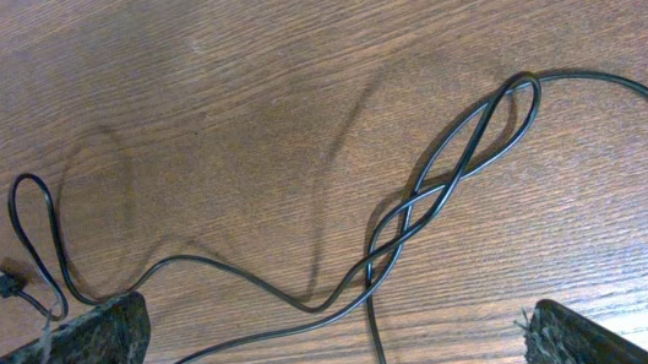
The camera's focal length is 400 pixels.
Should you shift left or right to be lined up with the plug seen at <4, 283>? -> To bring the tool in line with the plug seen at <4, 283>, nudge it left.
How much reach is still needed along the approach axis to get level with the plug seen at <4, 283>? In cm, please. -> The gripper's remaining advance to be level with the plug seen at <4, 283> is 14.5 cm.
